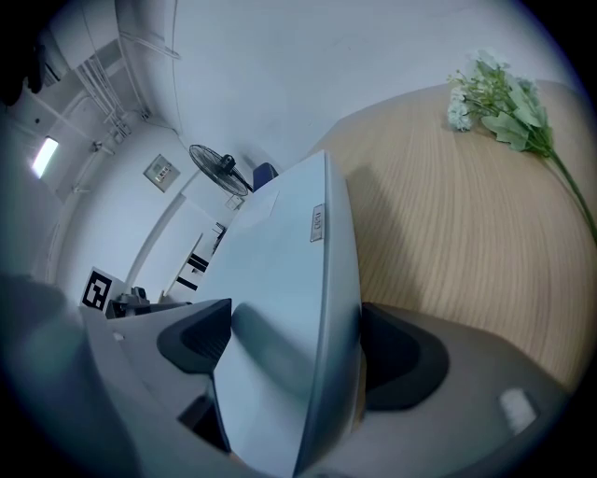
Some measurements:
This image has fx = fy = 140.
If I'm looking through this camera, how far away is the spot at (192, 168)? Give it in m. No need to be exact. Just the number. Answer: 2.03
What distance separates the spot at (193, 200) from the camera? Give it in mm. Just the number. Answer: 2149
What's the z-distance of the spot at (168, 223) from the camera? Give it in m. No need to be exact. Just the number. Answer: 1.97
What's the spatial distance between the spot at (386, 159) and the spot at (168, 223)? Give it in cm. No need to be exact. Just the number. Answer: 296
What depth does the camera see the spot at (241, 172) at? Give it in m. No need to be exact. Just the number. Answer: 1.68
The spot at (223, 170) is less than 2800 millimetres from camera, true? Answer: yes
